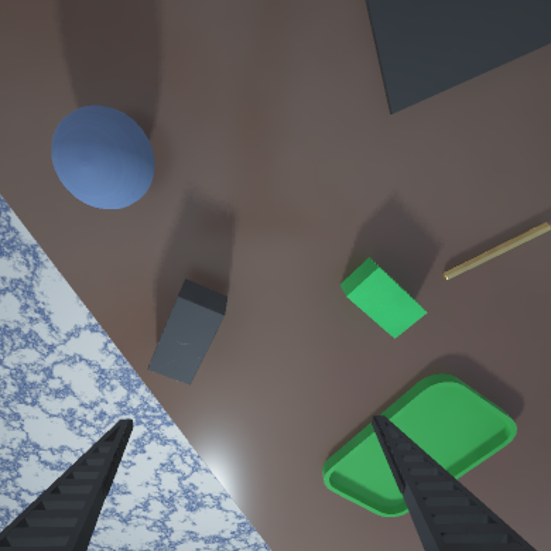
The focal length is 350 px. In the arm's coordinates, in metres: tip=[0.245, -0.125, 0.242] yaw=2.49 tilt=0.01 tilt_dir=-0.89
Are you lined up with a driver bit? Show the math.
Driver bit: pixel (498, 250)
Spot straight below the gripper: (252, 282)
Error right in the picture ≈ 0.177 m
Error up in the picture ≈ 0.025 m
Picture right, in the arm's axes = (cos(yaw), sin(yaw)) = (cos(2.49), sin(2.49)) = (-0.795, 0.606)
Picture up, in the arm's axes = (-sin(yaw), cos(yaw)) = (-0.606, -0.795)
Move = error right × picture right + error up × picture up = 0.177 × (-0.795, 0.606) + 0.025 × (-0.606, -0.795) = (-0.156, 0.087) m
New position = tip + move = (0.245, -0.125) + (-0.156, 0.087) = (0.089, -0.038) m
Distance to move = √((-0.156)² + 0.087²) = 0.179 m
Lined up (within 0.02 m)? 0.179 ≥ 0.02, so no
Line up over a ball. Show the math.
Ball: pixel (102, 157)
Spot straight below the gripper: (252, 282)
Error right in the picture ≈ -0.078 m
Error up in the picture ≈ 0.095 m
Picture right, in the arm's axes = (cos(yaw), sin(yaw)) = (cos(2.49), sin(2.49)) = (-0.795, 0.606)
Picture up, in the arm's axes = (-sin(yaw), cos(yaw)) = (-0.606, -0.795)
Move = error right × picture right + error up × picture up = -0.078 × (-0.795, 0.606) + 0.095 × (-0.606, -0.795) = (0.004, -0.123) m
New position = tip + move = (0.245, -0.125) + (0.004, -0.123) = (0.249, -0.248) m
Distance to move = √(0.004² + (-0.123)²) = 0.123 m
Lined up before the move (within 0.02 m)? 0.123 ≥ 0.02, so no
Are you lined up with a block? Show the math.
Block: pixel (188, 332)
Spot straight below the gripper: (252, 282)
Error right in the picture ≈ -0.047 m
Error up in the picture ≈ -0.026 m
Picture right, in the arm's axes = (cos(yaw), sin(yaw)) = (cos(2.49), sin(2.49)) = (-0.795, 0.606)
Picture up, in the arm's axes = (-sin(yaw), cos(yaw)) = (-0.606, -0.795)
Move = error right × picture right + error up × picture up = -0.047 × (-0.795, 0.606) + (-0.026) × (-0.606, -0.795) = (0.053, -0.008) m
New position = tip + move = (0.245, -0.125) + (0.053, -0.008) = (0.298, -0.133) m
Distance to move = √(0.053² + (-0.008)²) = 0.054 m
Lined up (within 0.02 m)? 0.054 ≥ 0.02, so no
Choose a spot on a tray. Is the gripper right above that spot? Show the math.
Tray: pixel (435, 425)
Spot straight below the gripper: (252, 282)
Error right in the picture ≈ 0.171 m
Error up in the picture ≈ -0.147 m
Picture right, in the arm's axes = (cos(yaw), sin(yaw)) = (cos(2.49), sin(2.49)) = (-0.795, 0.606)
Picture up, in the arm's axes = (-sin(yaw), cos(yaw)) = (-0.606, -0.795)
Move = error right × picture right + error up × picture up = 0.171 × (-0.795, 0.606) + (-0.147) × (-0.606, -0.795) = (-0.047, 0.220) m
New position = tip + move = (0.245, -0.125) + (-0.047, 0.220) = (0.198, 0.095) m
Distance to move = √((-0.047)² + 0.220²) = 0.225 m
Lined up (within 0.02 m)? 0.225 ≥ 0.02, so no
